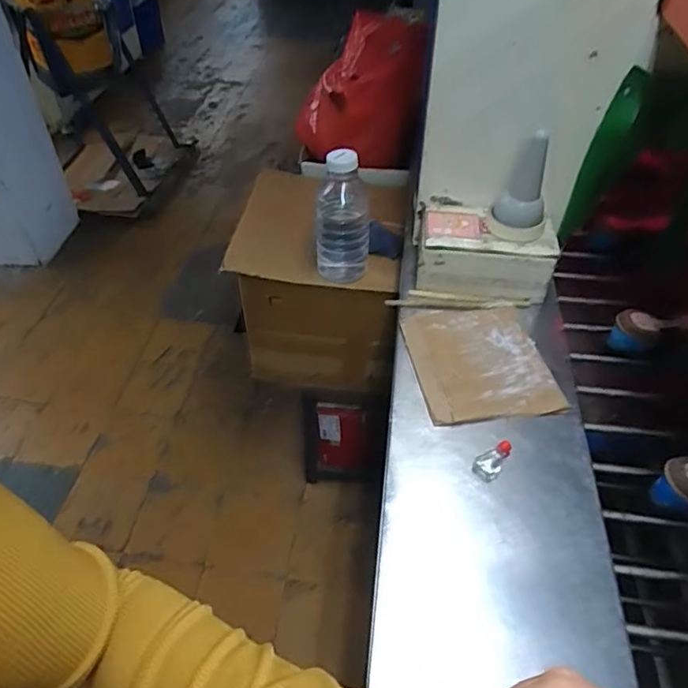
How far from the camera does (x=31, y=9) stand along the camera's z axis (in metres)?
1.989

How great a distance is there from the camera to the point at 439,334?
2.679 feet

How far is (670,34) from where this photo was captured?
2.374 ft

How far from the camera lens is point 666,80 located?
75.7 cm

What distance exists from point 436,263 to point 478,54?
283mm

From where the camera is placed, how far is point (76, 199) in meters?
2.569

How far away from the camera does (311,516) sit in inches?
59.74

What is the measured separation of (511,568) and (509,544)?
2.3cm

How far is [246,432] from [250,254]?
0.746 meters

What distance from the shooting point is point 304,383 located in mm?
1238

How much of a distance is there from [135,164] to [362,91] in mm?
1860

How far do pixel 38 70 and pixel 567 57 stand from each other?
2.413 metres

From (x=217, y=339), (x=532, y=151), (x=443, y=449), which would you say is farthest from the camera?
(x=217, y=339)

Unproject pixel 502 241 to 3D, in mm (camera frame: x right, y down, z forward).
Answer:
(235, -153, 851)

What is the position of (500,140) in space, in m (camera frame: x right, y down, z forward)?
(0.226, -0.294, 0.828)

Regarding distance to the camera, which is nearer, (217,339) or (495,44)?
(495,44)

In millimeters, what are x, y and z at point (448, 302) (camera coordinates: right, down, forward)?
(159, -63, 873)

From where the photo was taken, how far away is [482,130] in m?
0.822

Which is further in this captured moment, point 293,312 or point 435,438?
point 293,312

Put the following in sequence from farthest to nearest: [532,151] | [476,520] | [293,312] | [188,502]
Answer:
[188,502]
[293,312]
[532,151]
[476,520]

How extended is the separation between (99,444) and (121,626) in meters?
1.531

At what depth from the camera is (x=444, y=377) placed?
0.758 meters

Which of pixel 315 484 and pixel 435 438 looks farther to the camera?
pixel 315 484
